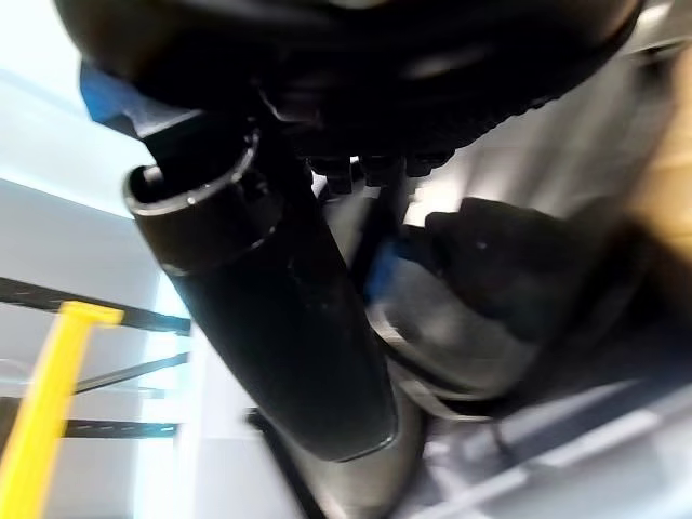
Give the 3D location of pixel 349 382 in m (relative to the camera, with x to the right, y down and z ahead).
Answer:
(0.001, 0.028, 0.082)

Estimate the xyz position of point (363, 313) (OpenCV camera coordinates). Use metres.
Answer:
(0.005, 0.011, 0.081)

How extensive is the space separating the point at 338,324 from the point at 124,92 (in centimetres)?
5.5

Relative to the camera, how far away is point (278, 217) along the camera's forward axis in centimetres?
5.6

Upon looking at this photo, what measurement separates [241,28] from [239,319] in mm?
47

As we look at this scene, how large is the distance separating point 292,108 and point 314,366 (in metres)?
0.053

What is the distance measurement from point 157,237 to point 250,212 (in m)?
0.016

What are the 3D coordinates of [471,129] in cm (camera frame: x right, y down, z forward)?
(2.3, -2.5, 5.9)

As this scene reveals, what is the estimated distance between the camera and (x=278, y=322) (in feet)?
0.216

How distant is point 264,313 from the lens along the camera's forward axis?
64 mm

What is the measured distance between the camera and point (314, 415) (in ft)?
0.278

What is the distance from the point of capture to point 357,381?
0.083m

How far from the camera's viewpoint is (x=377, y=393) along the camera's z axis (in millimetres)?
90

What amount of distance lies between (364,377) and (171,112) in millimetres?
70

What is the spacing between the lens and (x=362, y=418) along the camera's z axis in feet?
0.296

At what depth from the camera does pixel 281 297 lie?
0.063m

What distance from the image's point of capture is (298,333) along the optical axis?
6.9cm
